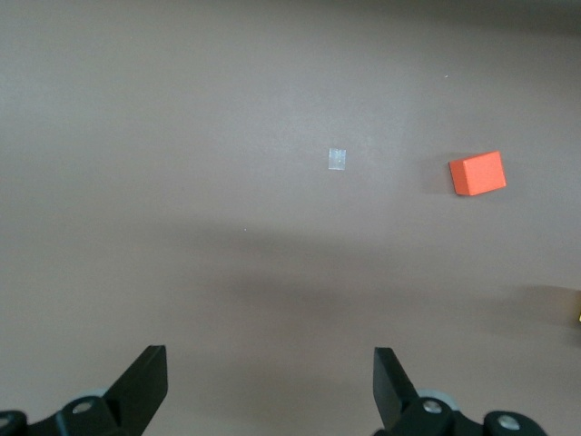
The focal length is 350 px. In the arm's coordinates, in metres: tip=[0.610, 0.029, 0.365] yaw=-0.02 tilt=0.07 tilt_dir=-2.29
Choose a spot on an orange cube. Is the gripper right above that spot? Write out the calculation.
Orange cube: at (477, 174)
Where the gripper would land: (298, 227)
Error right in the picture: about 0.240 m
Error up in the picture: about 0.075 m
Picture right, in the arm's axes = (cos(yaw), sin(yaw)) = (cos(-0.02), sin(-0.02)) = (1.000, -0.020)
Picture up, in the arm's axes = (-sin(yaw), cos(yaw)) = (0.020, 1.000)
Move = error right * picture right + error up * picture up = 0.240 * (1.000, -0.020) + 0.075 * (0.020, 1.000) = (0.241, 0.070) m
Goal = tip + move = (0.610, 0.029) + (0.241, 0.070) = (0.851, 0.099) m
Length of the move = sqrt(0.241^2 + 0.070^2) = 0.251 m
Lined up (within 0.02 m)? 0.251 >= 0.02, so no
